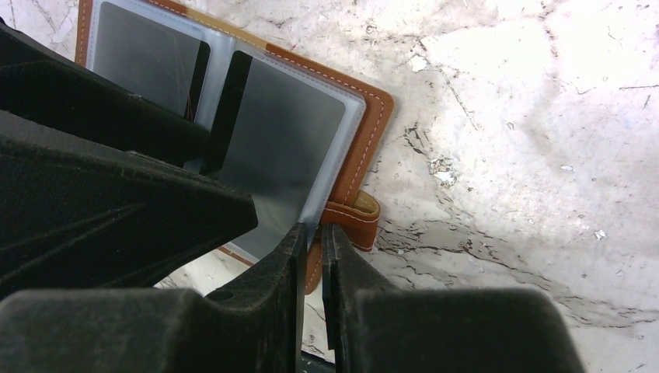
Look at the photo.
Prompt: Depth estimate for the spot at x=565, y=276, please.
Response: About 13.1cm.

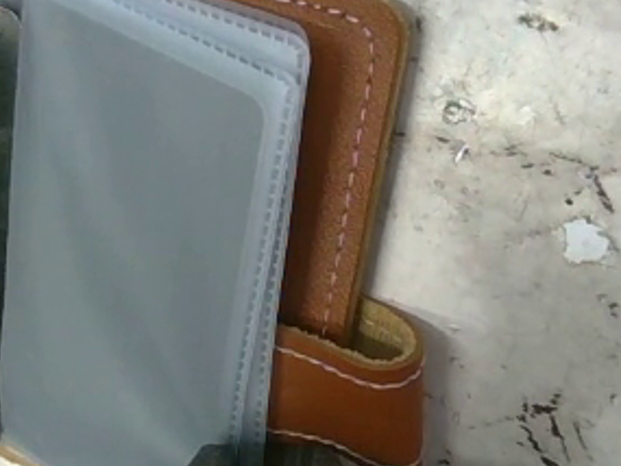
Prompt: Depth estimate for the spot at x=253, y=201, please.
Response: About 12.7cm.

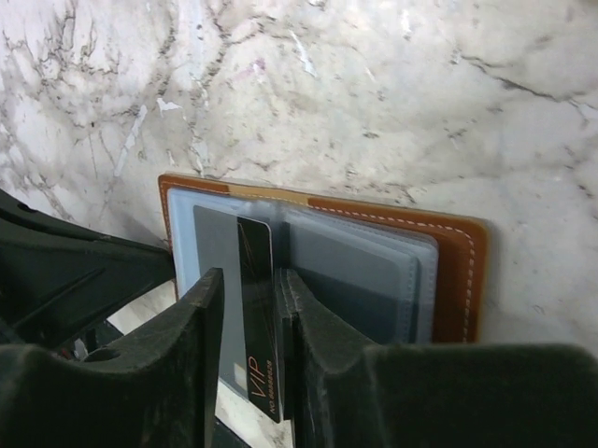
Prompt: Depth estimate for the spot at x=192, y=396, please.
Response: About 8.3cm.

